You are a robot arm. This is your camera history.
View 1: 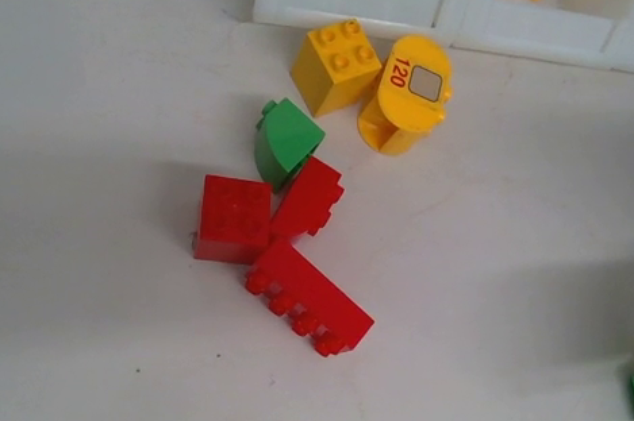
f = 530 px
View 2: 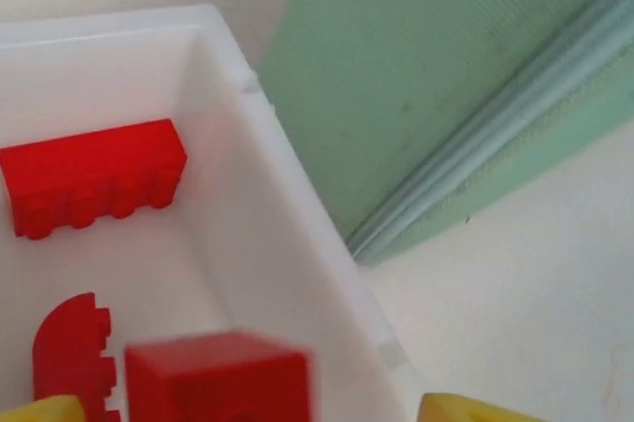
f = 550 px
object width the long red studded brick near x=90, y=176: 0.034m
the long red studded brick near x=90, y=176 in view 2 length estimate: 0.063m
